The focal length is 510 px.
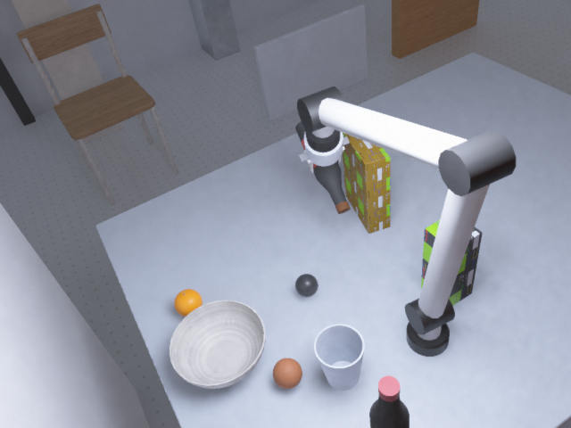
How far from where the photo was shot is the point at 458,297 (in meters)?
1.044

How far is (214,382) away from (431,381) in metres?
0.414

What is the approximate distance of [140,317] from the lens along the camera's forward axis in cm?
115.2

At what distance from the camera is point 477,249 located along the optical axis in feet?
3.183

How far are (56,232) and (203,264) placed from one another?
5.599 feet

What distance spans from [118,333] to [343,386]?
1428 millimetres

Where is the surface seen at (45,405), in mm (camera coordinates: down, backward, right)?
(319, -845, -399)

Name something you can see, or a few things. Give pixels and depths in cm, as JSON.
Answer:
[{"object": "cup", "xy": [340, 353], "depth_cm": 98.4}, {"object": "box", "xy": [368, 183], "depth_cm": 112.5}, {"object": "ball", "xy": [306, 285], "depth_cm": 109.1}]

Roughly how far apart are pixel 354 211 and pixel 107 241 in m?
0.659

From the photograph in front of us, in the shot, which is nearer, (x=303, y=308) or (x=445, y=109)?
(x=303, y=308)

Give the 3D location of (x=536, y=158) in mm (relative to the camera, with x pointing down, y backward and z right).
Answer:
(-148, -1343, 665)

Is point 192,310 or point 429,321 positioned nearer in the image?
point 429,321

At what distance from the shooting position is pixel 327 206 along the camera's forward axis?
1.327 m

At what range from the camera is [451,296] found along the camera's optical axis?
1.024 meters

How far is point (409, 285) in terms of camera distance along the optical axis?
110.7 cm

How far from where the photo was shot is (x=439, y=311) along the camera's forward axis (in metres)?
0.894

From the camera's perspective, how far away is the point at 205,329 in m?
1.078

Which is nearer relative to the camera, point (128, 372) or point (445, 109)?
point (445, 109)
